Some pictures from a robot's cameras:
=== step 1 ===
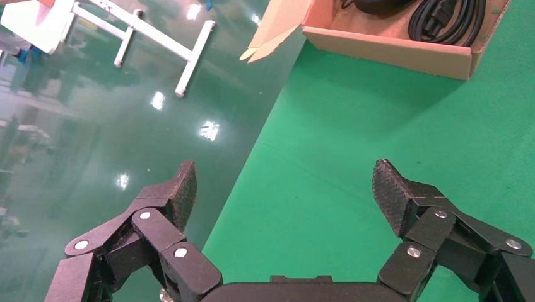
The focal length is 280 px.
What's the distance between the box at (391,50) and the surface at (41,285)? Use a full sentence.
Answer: Going straight from the box at (391,50) to the surface at (41,285) covers 97.1 inches.
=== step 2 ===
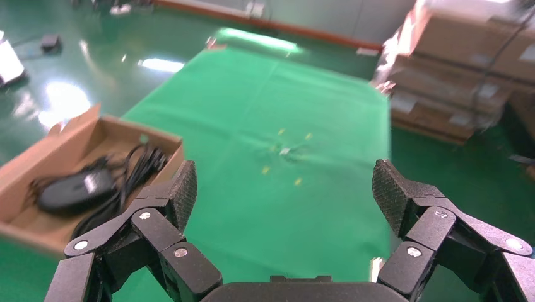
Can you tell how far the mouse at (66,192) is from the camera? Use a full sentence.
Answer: The mouse at (66,192) has a depth from the camera of 17.2 inches.
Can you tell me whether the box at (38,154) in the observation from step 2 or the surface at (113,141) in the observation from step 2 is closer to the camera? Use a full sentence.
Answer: Comparing how far the box at (38,154) in the observation from step 2 and the surface at (113,141) in the observation from step 2 are from the camera, the nearer is the box at (38,154) in the observation from step 2.
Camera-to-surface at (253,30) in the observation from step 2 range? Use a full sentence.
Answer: The camera is separated from the surface at (253,30) in the observation from step 2 by 113.6 inches.
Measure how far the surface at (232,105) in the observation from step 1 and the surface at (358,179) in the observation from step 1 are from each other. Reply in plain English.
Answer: Straight-line distance, the surface at (232,105) in the observation from step 1 to the surface at (358,179) in the observation from step 1: 44.9 inches.
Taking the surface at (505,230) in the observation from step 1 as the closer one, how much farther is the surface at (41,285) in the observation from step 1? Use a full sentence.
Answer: The surface at (41,285) in the observation from step 1 sits deeper in the scene than the surface at (505,230) in the observation from step 1, by 62.8 inches.
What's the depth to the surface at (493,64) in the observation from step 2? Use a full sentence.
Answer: The surface at (493,64) in the observation from step 2 sits 57.1 inches from the camera.
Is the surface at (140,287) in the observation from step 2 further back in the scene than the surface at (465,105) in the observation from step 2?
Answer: No
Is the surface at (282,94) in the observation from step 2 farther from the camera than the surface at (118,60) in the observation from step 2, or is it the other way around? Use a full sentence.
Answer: Depth comparison of the surface at (282,94) in the observation from step 2 and the surface at (118,60) in the observation from step 2: the farther is the surface at (118,60) in the observation from step 2.
